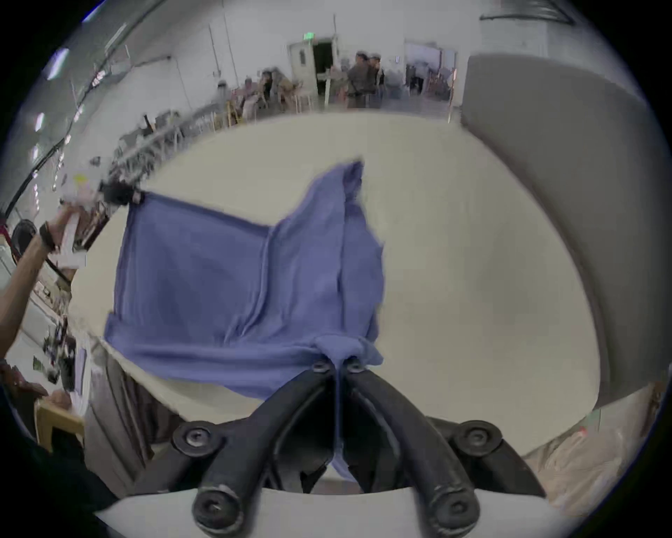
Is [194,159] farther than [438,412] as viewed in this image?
Yes

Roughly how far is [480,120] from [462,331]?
106.4 cm

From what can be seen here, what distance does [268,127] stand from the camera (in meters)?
0.923

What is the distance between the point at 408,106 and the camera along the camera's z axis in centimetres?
355.3

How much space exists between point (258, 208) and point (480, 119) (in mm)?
1103

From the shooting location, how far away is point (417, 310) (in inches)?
10.00

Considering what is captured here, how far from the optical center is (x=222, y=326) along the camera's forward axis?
0.818 ft

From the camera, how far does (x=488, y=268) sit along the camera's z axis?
0.918ft

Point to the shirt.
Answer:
[339,348]

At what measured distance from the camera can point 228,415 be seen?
0.622 ft

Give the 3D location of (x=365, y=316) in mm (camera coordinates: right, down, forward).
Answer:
(39, 62, 256)

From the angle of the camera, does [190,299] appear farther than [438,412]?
Yes

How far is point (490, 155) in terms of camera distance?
0.581 meters

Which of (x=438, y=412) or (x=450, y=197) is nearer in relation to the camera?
(x=438, y=412)

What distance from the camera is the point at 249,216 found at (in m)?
0.402

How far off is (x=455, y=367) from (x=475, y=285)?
0.443 ft

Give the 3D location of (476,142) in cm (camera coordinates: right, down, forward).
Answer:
(67.4, -60.8, 66.8)

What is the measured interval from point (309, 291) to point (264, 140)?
0.825m
